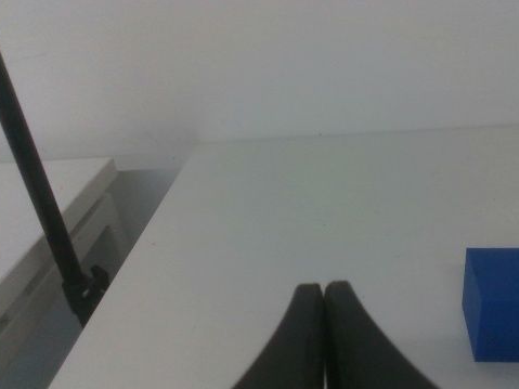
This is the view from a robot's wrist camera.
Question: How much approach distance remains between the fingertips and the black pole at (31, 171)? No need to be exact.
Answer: Roughly 0.29 m.

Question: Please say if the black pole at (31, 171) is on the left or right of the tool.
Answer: Left.

